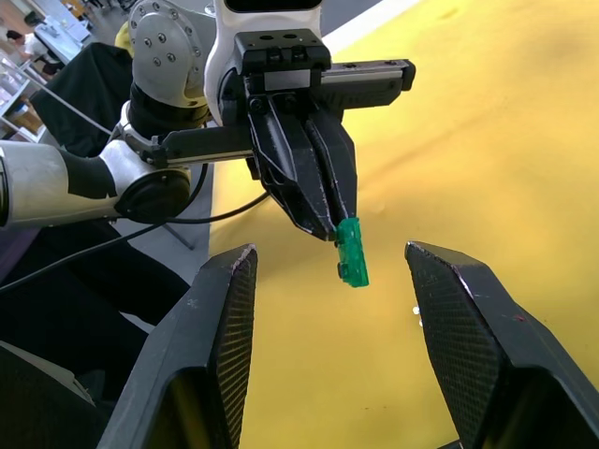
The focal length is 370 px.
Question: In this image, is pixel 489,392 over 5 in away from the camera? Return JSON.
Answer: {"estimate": false}

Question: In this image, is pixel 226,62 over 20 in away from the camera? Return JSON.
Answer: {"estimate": false}

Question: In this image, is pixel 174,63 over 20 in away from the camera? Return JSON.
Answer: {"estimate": false}

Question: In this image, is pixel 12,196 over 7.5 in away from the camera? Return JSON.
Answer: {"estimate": true}

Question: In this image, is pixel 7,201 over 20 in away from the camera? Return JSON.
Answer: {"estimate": false}

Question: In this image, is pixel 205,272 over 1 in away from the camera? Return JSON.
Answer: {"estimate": true}

